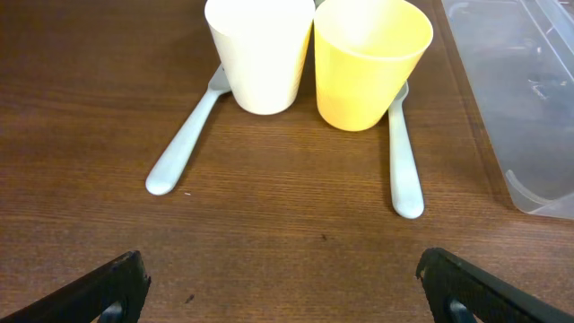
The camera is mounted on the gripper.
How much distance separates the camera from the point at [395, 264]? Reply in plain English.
In this image, the depth of the point at [395, 264] is roughly 18.8 centimeters.
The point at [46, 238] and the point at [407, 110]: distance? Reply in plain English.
The vector from the point at [46, 238] to the point at [407, 110] has a length of 29.6 centimeters.
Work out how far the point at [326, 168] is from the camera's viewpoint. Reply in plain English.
Relative to the camera, the point at [326, 168] sits at a depth of 22.8 centimeters.
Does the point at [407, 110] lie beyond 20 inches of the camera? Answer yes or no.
no
